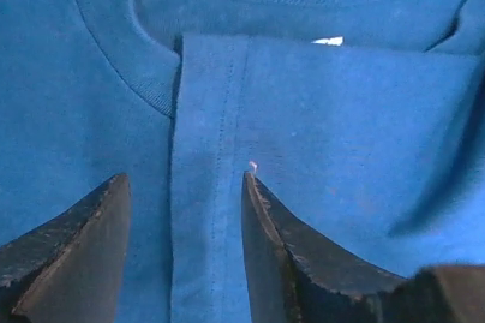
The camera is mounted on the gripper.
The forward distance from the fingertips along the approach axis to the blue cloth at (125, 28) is 4.4 centimetres.
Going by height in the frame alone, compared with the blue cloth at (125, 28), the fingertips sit lower.
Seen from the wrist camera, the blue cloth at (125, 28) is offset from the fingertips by 2.0 centimetres left.
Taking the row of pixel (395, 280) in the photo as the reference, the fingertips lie above it.
